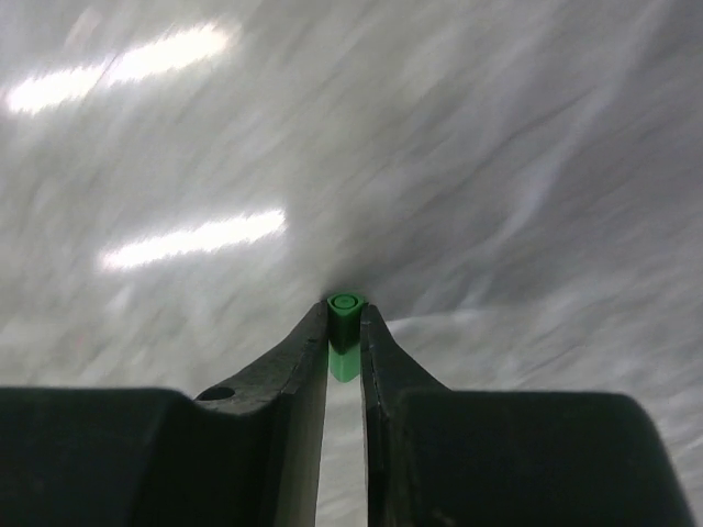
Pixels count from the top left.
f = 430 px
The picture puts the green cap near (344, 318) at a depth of 13.7cm.
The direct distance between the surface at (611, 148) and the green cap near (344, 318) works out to 9.3cm.
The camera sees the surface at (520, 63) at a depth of 11.1cm.
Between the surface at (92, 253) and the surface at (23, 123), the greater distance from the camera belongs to the surface at (92, 253).
